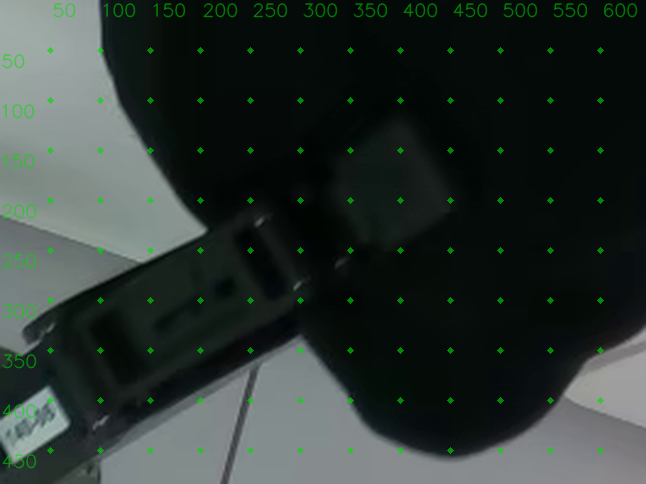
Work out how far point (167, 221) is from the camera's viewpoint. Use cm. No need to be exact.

76 centimeters

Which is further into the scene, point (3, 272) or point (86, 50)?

Point (3, 272)

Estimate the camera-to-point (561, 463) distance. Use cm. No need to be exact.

89 centimeters

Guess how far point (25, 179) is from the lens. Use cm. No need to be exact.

76 centimeters

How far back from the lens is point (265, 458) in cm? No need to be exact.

85 centimeters

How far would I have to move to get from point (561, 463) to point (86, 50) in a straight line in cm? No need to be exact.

43 centimeters

